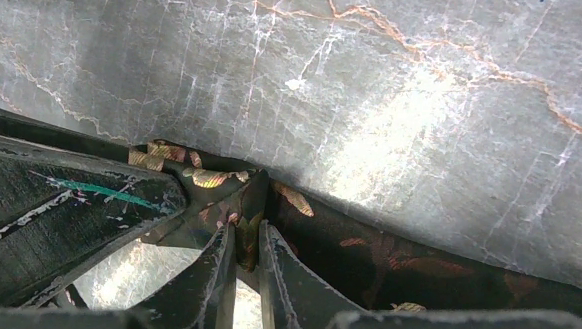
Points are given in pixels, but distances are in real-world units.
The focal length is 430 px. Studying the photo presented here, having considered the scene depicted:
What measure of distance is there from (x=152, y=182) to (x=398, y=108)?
0.080 meters

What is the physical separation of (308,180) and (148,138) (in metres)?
0.080

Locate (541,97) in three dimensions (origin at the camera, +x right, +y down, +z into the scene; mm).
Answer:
(63, -17, 116)

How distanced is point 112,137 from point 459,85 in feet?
0.493

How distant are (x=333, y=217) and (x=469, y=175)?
0.042 m

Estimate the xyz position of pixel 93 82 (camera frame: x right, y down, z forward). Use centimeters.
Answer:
(-9.6, -4.0, 20.3)

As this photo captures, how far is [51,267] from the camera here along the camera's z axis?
124mm

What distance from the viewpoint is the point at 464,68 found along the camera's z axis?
4.91 inches

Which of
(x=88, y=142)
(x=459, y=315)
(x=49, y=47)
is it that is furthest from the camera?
(x=49, y=47)

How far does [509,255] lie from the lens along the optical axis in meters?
0.121

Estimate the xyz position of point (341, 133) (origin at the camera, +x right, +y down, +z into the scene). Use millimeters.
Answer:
(16, -10, 143)

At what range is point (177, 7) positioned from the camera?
0.175m

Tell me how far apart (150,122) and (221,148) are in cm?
4.1

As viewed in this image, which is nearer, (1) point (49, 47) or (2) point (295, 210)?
(2) point (295, 210)

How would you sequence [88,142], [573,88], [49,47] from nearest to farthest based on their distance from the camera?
[573,88]
[88,142]
[49,47]

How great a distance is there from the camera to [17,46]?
0.236 metres

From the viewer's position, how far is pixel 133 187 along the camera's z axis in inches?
5.20

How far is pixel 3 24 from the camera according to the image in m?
0.242

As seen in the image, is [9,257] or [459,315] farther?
[9,257]

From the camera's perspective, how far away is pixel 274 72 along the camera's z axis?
0.506 feet

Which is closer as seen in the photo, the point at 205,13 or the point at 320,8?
the point at 320,8

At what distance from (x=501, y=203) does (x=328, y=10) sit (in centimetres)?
7.8

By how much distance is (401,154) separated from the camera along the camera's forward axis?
0.134 meters
